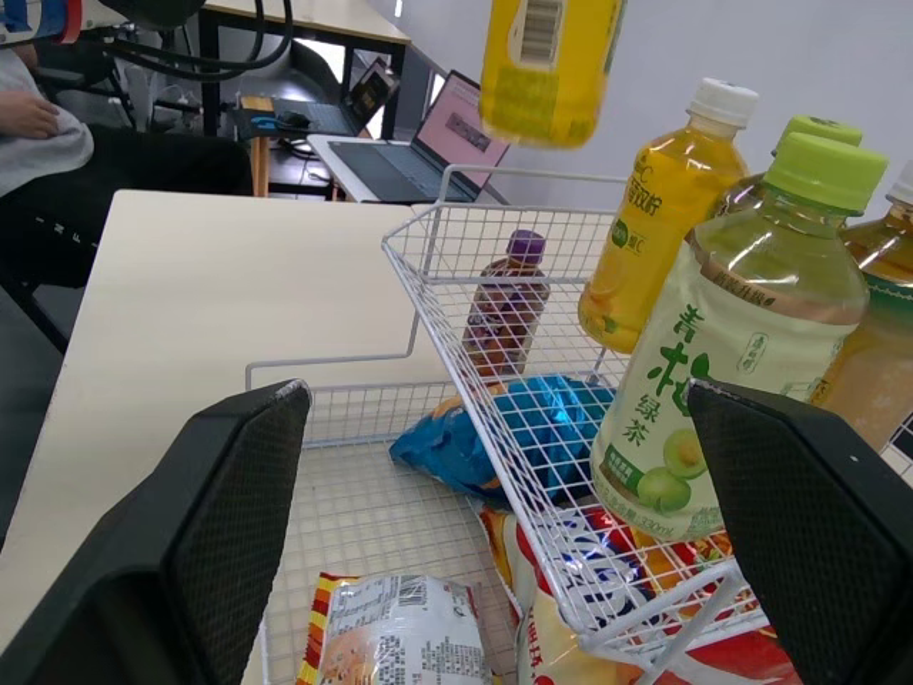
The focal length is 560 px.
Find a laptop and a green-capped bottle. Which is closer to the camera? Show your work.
Laptop: at (404, 174), depth ≈ 123.6 cm
Green-capped bottle: at (765, 293), depth ≈ 16.6 cm
Depths: 16.6 < 123.6
Closer to the camera: green-capped bottle
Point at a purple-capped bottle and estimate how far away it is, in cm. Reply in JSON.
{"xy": [492, 327], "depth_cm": 44.9}
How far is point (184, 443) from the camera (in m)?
0.071
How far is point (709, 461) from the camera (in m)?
0.097
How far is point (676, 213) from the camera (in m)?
0.277
